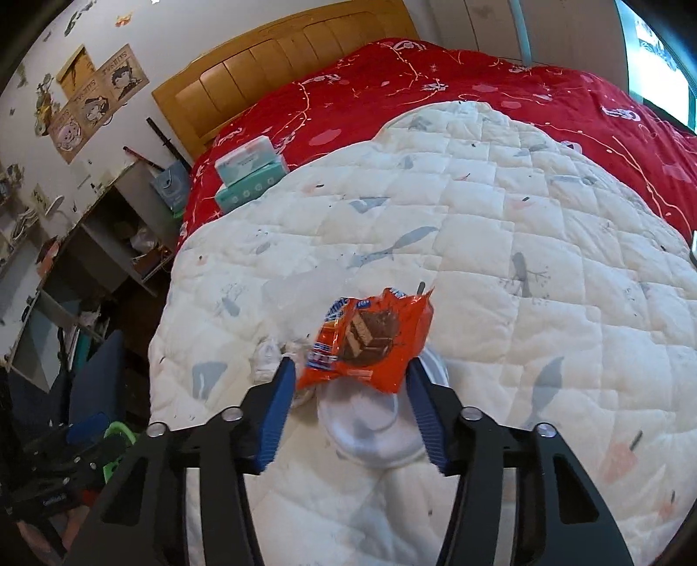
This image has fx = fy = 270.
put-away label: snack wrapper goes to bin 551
- Find the difference in distance from the camera, the white quilt near (502, 244) versus the orange snack wrapper near (367, 341).
- ~7.8 cm.
- Distance from camera: which is greater, point (415, 174) or the wooden headboard near (282, 73)?
- The wooden headboard near (282, 73).
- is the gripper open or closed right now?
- it's open, with a gap between the jaws.
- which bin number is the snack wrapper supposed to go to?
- it should go to bin 551.
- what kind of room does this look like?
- it looks like a bedroom.
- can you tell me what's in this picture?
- a gripper's two jaws are on either side of an orange snack wrapper above a round white object, on a bed with a white quilt and red bedding.
- Determine whether the point near (268, 358) or the white plastic lid near (370, 429) is closer to the camera.
- The white plastic lid.
- Out of point (278, 424) and point (204, 408), which is closer in?
- Point (278, 424).
